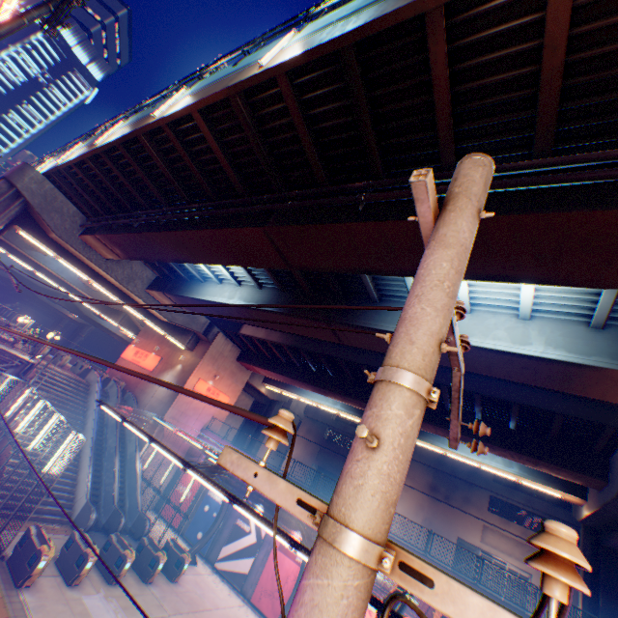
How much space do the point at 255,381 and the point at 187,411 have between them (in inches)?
332

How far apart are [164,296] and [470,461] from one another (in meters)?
25.9

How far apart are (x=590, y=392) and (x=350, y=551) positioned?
1251cm

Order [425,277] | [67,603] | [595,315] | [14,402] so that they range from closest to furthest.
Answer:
[425,277]
[595,315]
[67,603]
[14,402]

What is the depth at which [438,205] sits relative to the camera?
7.11 meters

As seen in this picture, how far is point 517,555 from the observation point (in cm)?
2988

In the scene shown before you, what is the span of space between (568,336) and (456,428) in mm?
8758

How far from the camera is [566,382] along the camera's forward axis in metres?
9.82

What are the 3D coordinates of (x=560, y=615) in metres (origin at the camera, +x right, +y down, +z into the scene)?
(0.82, 1.00, 1.01)

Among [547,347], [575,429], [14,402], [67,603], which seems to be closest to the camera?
[547,347]

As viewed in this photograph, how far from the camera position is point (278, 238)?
404 inches

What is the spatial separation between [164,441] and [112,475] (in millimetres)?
5111

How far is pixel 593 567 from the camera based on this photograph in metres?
20.1

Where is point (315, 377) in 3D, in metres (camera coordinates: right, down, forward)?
(0.52, 5.67, 25.75)

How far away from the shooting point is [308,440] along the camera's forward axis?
1789 inches

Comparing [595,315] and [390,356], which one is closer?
[390,356]

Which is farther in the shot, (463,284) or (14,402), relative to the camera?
(14,402)

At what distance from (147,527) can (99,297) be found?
23783 mm

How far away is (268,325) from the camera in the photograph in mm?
17938

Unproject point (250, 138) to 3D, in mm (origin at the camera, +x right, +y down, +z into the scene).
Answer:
(-1730, -5046, 9148)

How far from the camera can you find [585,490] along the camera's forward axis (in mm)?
18984

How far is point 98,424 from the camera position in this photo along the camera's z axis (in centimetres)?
2205

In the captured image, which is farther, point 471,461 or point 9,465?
point 471,461
